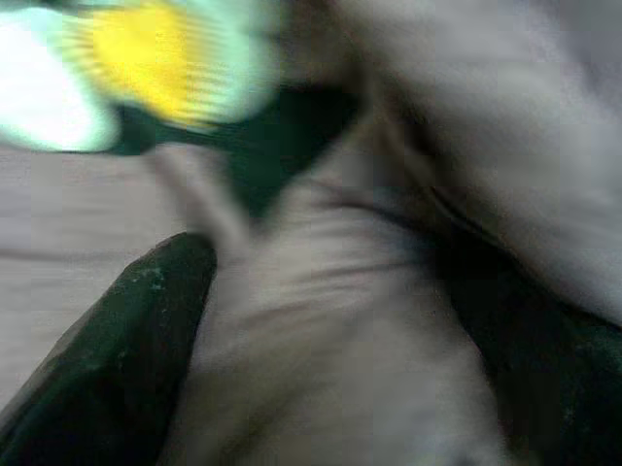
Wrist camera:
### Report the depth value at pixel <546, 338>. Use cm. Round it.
I'd estimate 6 cm.

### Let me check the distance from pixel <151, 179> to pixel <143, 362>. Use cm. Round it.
Straight line: 5 cm.

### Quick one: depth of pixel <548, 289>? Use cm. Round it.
It's about 6 cm away.

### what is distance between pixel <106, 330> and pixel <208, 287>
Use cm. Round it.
Close to 3 cm.

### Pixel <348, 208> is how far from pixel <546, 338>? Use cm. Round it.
About 5 cm.

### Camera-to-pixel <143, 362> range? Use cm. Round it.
Estimated at 6 cm.

